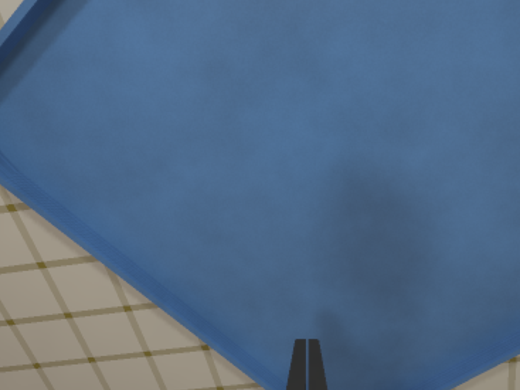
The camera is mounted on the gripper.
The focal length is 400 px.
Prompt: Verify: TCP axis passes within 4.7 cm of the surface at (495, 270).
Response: no

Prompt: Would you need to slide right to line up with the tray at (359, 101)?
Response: yes

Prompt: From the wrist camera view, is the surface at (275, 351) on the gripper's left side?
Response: yes

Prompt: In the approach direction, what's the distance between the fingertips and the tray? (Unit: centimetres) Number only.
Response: 6.3

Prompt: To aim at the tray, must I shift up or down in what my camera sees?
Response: up

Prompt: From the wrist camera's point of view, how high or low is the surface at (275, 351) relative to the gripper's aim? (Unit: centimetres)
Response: down by 7.7

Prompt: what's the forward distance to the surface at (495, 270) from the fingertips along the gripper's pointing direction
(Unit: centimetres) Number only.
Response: 6.5

